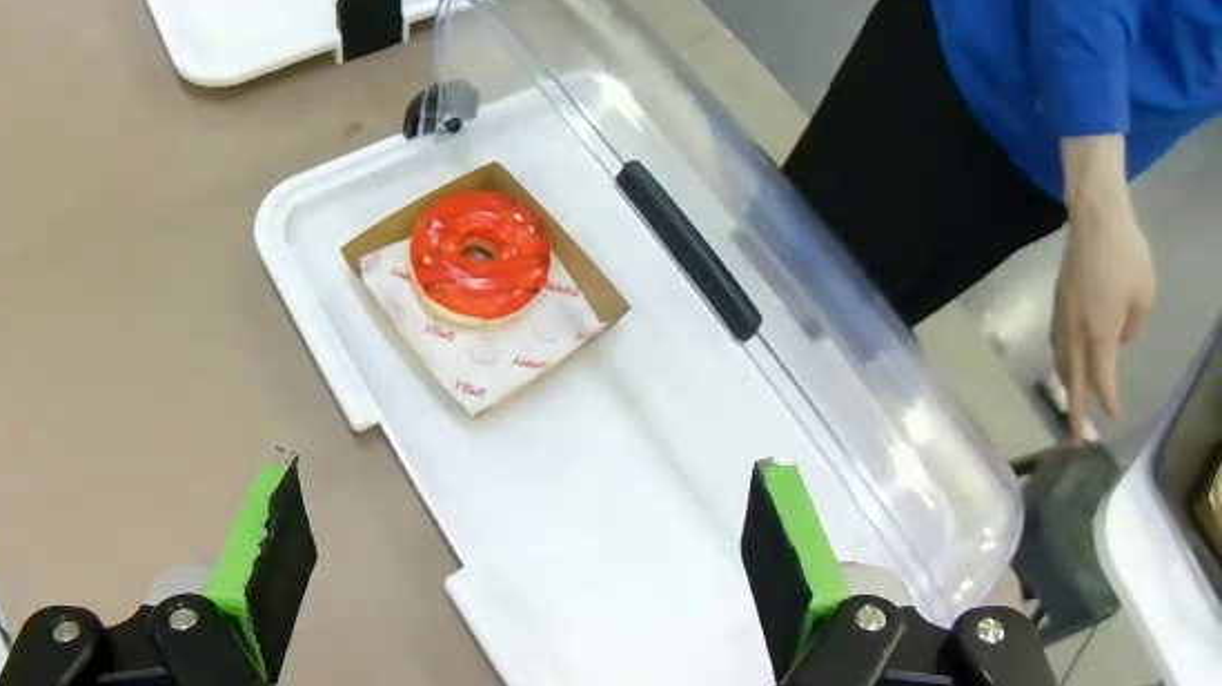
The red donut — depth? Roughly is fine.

around 52 cm

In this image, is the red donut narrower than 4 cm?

no

